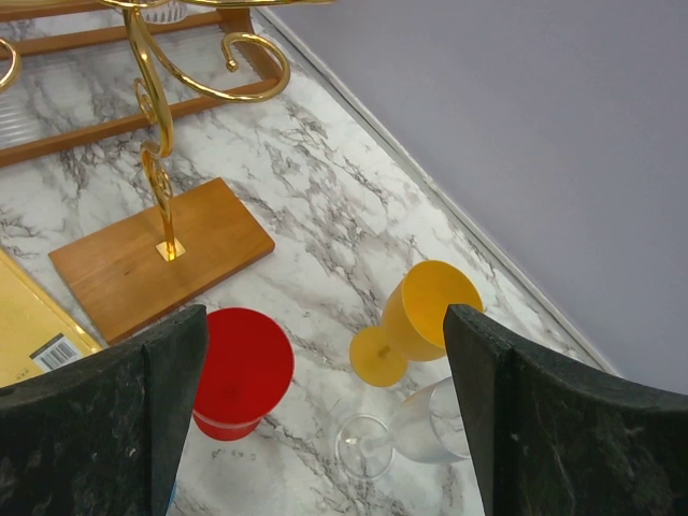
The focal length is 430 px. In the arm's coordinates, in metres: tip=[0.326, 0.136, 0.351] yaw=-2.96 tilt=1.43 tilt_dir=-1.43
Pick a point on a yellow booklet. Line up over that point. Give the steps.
Yellow booklet: at (41, 339)
Spot straight below the gripper: (259, 412)
Gap right in the picture ≈ -0.199 m
Gap up in the picture ≈ 0.086 m
Picture right, in the arm's axes = (cos(yaw), sin(yaw)) = (cos(-2.96), sin(-2.96)) = (-0.984, -0.181)
Picture up, in the arm's axes = (-sin(yaw), cos(yaw)) = (0.181, -0.984)
Move = gap right × picture right + gap up × picture up = -0.199 × (-0.984, -0.181) + 0.086 × (0.181, -0.984) = (0.211, -0.049) m
Goal = tip + move = (0.326, 0.136) + (0.211, -0.049) = (0.537, 0.087) m
Distance to move = √(0.211² + (-0.049)²) = 0.217 m
Already lined up (within 0.02 m)? 0.217 ≥ 0.02, so no
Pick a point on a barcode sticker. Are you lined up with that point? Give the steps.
Barcode sticker: at (58, 354)
Spot straight below the gripper: (259, 412)
Gap right in the picture ≈ -0.180 m
Gap up in the picture ≈ 0.074 m
Picture right, in the arm's axes = (cos(yaw), sin(yaw)) = (cos(-2.96), sin(-2.96)) = (-0.984, -0.181)
Picture up, in the arm's axes = (-sin(yaw), cos(yaw)) = (0.181, -0.984)
Move = gap right × picture right + gap up × picture up = -0.180 × (-0.984, -0.181) + 0.074 × (0.181, -0.984) = (0.191, -0.040) m
Goal = tip + move = (0.326, 0.136) + (0.191, -0.040) = (0.517, 0.096) m
Distance to move = √(0.191² + (-0.040)²) = 0.195 m
Lined up (within 0.02 m)? 0.195 ≥ 0.02, so no
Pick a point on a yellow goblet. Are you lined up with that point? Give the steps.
Yellow goblet: at (410, 333)
Spot straight below the gripper: (259, 412)
Gap right in the picture ≈ 0.124 m
Gap up in the picture ≈ 0.073 m
Picture right, in the arm's axes = (cos(yaw), sin(yaw)) = (cos(-2.96), sin(-2.96)) = (-0.984, -0.181)
Picture up, in the arm's axes = (-sin(yaw), cos(yaw)) = (0.181, -0.984)
Move = gap right × picture right + gap up × picture up = 0.124 × (-0.984, -0.181) + 0.073 × (0.181, -0.984) = (-0.109, -0.094) m
Goal = tip + move = (0.326, 0.136) + (-0.109, -0.094) = (0.217, 0.042) m
Distance to move = √((-0.109)² + (-0.094)²) = 0.144 m
Lined up (within 0.02 m)? 0.144 ≥ 0.02, so no
